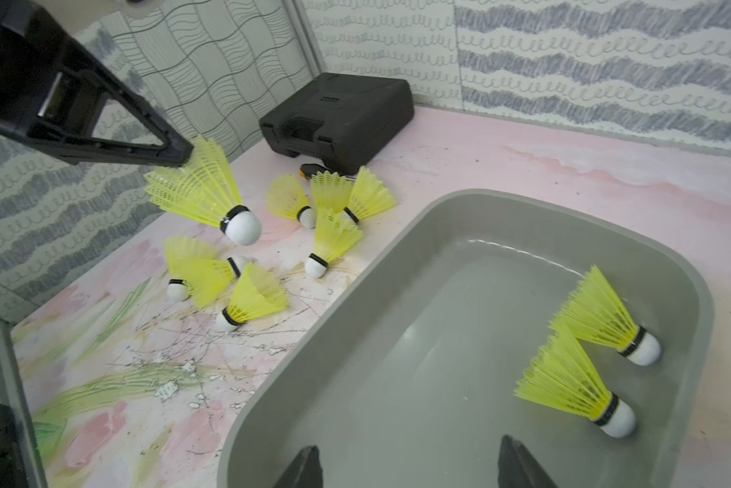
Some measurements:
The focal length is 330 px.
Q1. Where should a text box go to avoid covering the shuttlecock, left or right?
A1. right

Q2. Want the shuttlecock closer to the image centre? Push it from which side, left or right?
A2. left

